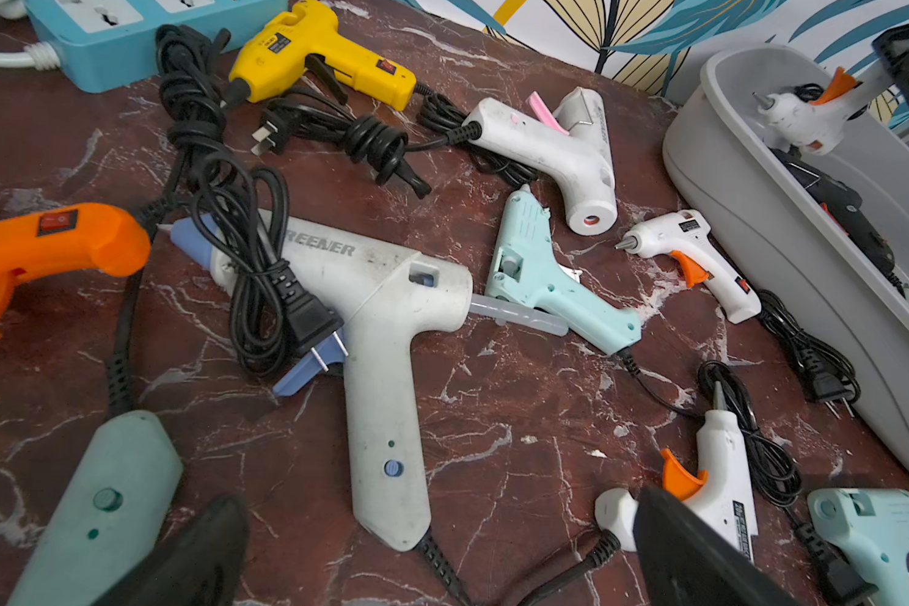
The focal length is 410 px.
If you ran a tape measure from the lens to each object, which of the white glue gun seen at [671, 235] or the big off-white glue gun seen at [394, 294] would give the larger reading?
the white glue gun
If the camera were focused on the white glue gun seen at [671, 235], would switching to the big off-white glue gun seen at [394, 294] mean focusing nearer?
yes
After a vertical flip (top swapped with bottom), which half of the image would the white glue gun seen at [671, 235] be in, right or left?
right
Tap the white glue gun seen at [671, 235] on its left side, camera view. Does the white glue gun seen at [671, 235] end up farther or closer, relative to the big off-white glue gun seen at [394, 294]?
farther
